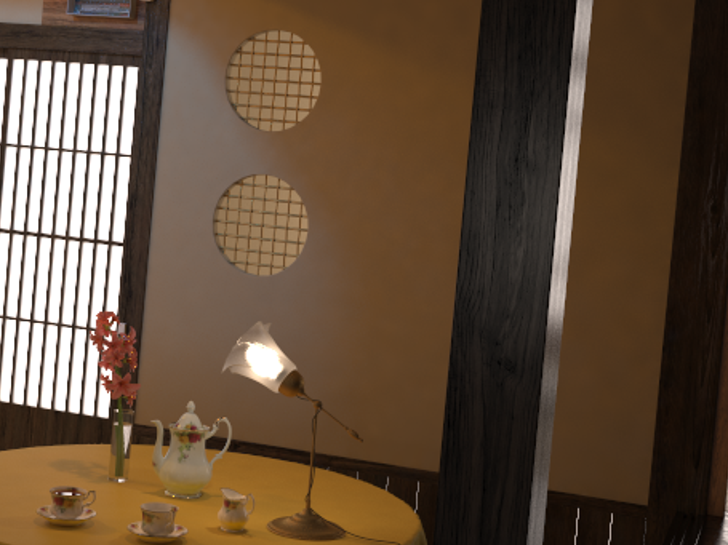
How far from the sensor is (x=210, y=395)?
592 cm

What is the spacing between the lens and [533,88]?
155cm

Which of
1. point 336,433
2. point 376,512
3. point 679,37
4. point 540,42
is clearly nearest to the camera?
point 540,42

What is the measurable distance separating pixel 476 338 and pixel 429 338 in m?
4.05

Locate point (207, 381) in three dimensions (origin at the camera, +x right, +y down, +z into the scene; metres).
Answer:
(-0.65, 0.45, 5.92)

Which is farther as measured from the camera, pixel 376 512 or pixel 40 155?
pixel 40 155

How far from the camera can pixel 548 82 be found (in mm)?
1546

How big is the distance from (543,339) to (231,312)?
4.38 m

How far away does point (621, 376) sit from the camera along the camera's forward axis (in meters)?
5.42

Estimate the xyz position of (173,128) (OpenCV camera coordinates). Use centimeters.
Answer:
(-80, -61, 592)

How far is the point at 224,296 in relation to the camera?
5881mm

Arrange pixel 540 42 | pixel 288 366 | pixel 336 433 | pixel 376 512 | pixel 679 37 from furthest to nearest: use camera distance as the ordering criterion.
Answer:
pixel 288 366 > pixel 336 433 > pixel 679 37 > pixel 376 512 > pixel 540 42

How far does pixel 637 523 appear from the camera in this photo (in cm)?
542

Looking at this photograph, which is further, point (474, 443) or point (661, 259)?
point (661, 259)

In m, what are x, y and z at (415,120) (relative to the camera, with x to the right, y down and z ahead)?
(0.20, -0.60, 5.61)

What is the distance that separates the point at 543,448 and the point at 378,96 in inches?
163

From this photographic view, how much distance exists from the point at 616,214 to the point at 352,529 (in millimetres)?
2208

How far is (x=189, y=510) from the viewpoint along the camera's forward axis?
3642 mm

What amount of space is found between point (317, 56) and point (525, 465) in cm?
430

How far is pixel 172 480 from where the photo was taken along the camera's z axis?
3.73 m

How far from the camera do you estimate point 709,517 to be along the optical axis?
17.5ft

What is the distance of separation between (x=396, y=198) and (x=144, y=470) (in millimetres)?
1970
